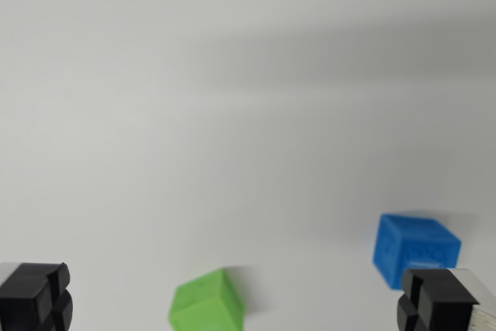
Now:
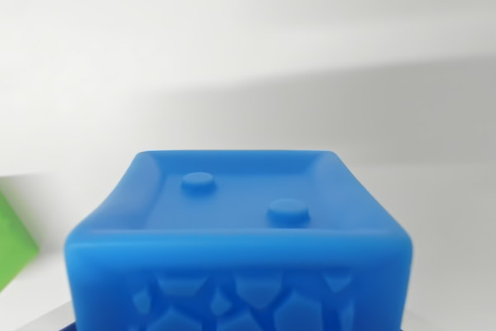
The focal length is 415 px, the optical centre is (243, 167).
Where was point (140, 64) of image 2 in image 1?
[320, 208]
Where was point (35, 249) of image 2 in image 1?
[244, 310]
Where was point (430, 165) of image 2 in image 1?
[483, 265]
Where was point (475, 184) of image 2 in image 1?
out of view
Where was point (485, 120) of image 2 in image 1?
out of view
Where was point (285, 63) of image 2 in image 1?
[402, 209]
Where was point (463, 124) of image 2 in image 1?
out of view
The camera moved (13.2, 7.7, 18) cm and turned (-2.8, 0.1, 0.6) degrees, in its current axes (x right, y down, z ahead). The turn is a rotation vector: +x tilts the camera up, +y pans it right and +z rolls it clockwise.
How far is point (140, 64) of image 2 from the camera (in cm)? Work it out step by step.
Same point in image 1: (320, 208)
Lens distortion: small
Corrected for the turn = (320, 208) rotated by (2.8, -0.1, -0.6) degrees = (319, 187)
Shift in x = 319 − 140 = 179 px
Pixels from centre = 319 − 243 = 76 px
Depth = (focal length × move right − pixels from centre × move ahead) ÷ shift = (415 × 13.2 − 76 × 18) ÷ 179 = (5478 − 1368) ÷ 179 = 4110 ÷ 179 = 23.0 cm
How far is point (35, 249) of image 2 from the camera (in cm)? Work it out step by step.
Same point in image 1: (244, 310)
Lens distortion: small
Corrected for the turn = (244, 310) rotated by (2.8, -0.1, -0.6) degrees = (245, 288)
Shift in x = 245 − 35 = 210 px
Pixels from centre = 245 − 243 = 2 px
Depth = (focal length × move right − pixels from centre × move ahead) ÷ shift = (415 × 13.2 − 2 × 18) ÷ 210 = (5478 − 36) ÷ 210 = 5442 ÷ 210 = 25.9 cm
